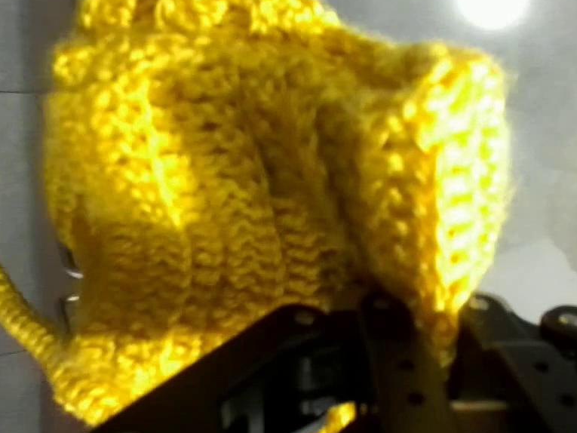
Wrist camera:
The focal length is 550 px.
Question: Seen from the camera, which is farther off, the surface at (26, 122) or the surface at (88, 148)?
1. the surface at (88, 148)
2. the surface at (26, 122)
Answer: 2

Question: For the surface at (223, 109) and the surface at (575, 243), whose distance to the camera is larger?
1. the surface at (223, 109)
2. the surface at (575, 243)
Answer: 2

Question: How much distance separates the camera from the surface at (240, 191)?
1. 3.3 centimeters
2. 6.7 centimeters
3. 13.8 centimeters
Answer: 3

Question: Less than 10 centimeters from the camera: is that where the surface at (142, 229) is?
1. No
2. Yes
Answer: 1

